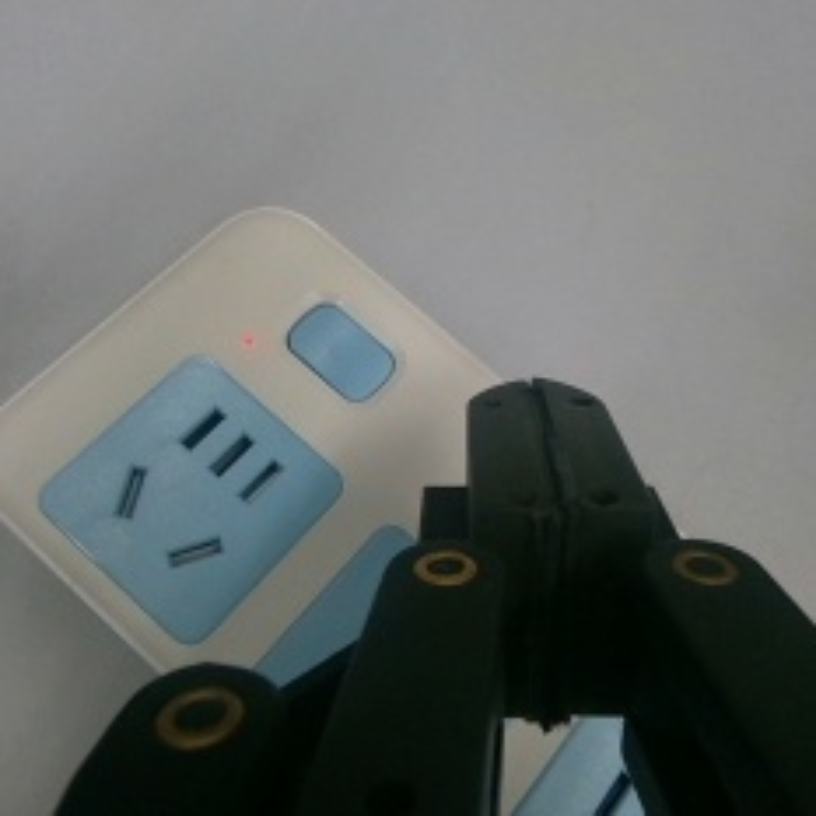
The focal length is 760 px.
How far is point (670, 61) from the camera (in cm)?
20.2
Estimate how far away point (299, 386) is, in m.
0.13
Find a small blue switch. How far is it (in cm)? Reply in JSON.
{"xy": [330, 341], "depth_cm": 13.3}
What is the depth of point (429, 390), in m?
0.13
